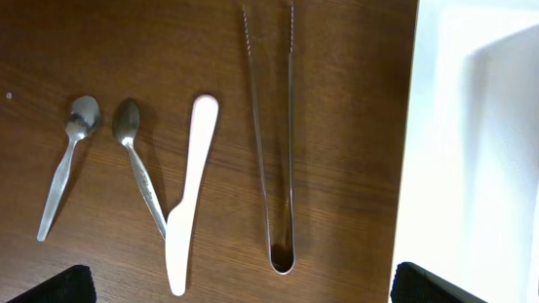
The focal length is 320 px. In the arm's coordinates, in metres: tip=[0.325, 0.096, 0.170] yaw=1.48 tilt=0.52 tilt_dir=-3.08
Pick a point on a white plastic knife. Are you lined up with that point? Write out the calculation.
White plastic knife: pixel (180, 218)
Going straight down, the gripper lands at: (262, 220)
Error right in the picture ≈ -0.071 m
Error up in the picture ≈ 0.001 m
Picture right, in the arm's axes = (cos(yaw), sin(yaw)) = (cos(1.48), sin(1.48)) = (0.091, 0.996)
Picture up, in the arm's axes = (-sin(yaw), cos(yaw)) = (-0.996, 0.091)
Move = error right × picture right + error up × picture up = -0.071 × (0.091, 0.996) + 0.001 × (-0.996, 0.091) = (-0.007, -0.071) m
New position = tip + move = (0.325, 0.096) + (-0.007, -0.071) = (0.318, 0.025) m
Distance to move = √((-0.007)² + (-0.071)²) = 0.071 m
Lined up (within 0.02 m)? 0.071 ≥ 0.02, so no
